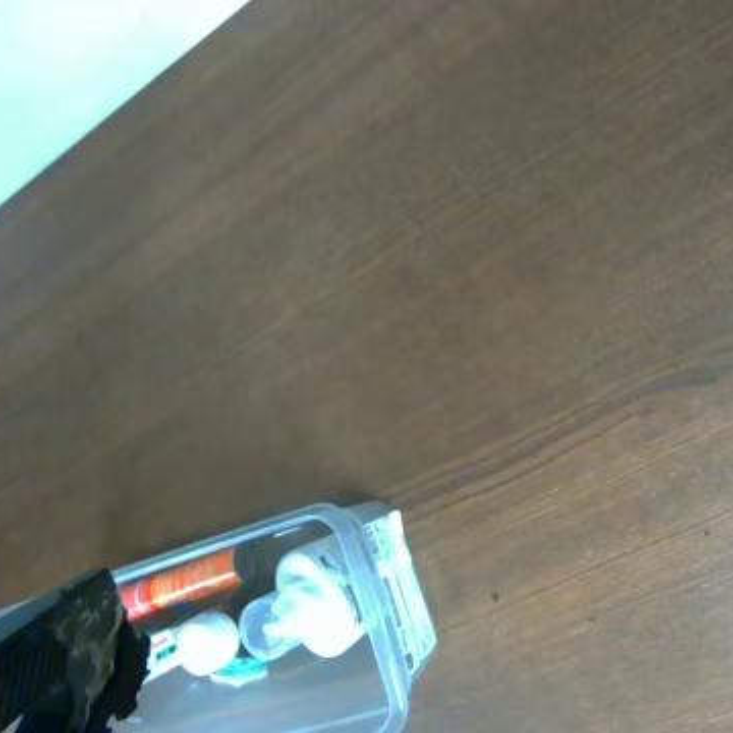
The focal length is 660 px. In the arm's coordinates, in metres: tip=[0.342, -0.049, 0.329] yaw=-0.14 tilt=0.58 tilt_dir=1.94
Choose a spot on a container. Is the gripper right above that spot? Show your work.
Container: at (343, 693)
Spot straight below the gripper: (602, 454)
Error right in the image ≈ -0.180 m
Error up in the image ≈ -0.175 m
Image right, in the arm's axes = (cos(yaw), sin(yaw)) = (cos(-0.14), sin(-0.14)) = (0.990, -0.140)
Image up, in the arm's axes = (-sin(yaw), cos(yaw)) = (0.140, 0.990)
Move = error right × image right + error up × image up = -0.180 × (0.990, -0.140) + (-0.175) × (0.140, 0.990) = (-0.203, -0.148) m
Target = tip + move = (0.342, -0.049) + (-0.203, -0.148) = (0.139, -0.197) m
Length of the move = √((-0.203)² + (-0.148)²) = 0.251 m
Lined up (within 0.02 m)? 0.251 ≥ 0.02, so no
